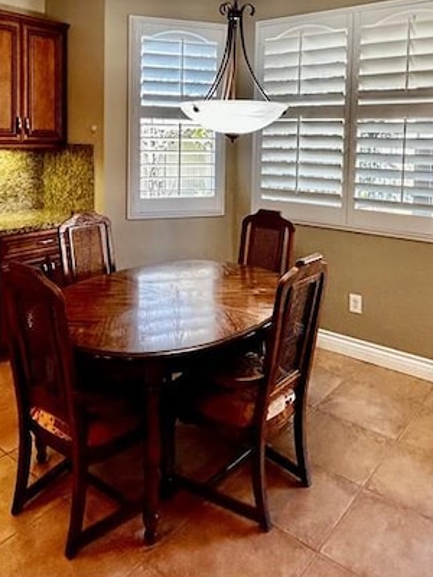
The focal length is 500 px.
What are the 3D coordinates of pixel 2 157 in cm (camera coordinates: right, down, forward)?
(-167, -103, 367)

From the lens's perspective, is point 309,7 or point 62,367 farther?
point 309,7

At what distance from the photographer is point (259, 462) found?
218 centimetres

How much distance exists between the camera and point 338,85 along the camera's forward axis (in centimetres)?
328

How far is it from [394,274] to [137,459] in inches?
77.1

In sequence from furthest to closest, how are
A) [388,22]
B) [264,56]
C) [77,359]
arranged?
[264,56]
[388,22]
[77,359]

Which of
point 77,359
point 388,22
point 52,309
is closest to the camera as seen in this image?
point 52,309

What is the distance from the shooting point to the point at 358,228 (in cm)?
347

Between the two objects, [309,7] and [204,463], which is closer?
[204,463]

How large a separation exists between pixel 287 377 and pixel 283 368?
0.23ft

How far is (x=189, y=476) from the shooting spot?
2.54 m

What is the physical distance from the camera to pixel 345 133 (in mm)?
3342

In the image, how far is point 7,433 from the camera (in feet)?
9.06

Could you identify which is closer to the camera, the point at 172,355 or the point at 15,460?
the point at 172,355

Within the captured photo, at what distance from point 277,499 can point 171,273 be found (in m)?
1.13

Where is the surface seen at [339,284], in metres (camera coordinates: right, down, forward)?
(0.85, -0.08, 3.69)

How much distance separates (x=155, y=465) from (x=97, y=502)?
1.47 ft

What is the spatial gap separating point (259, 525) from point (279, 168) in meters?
2.32

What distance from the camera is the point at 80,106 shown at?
11.7 feet

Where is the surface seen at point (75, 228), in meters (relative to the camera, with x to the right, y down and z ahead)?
(-0.80, -0.36, 2.78)

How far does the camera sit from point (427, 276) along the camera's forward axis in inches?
131

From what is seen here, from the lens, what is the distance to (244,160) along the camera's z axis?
151 inches

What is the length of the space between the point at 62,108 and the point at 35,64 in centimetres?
40
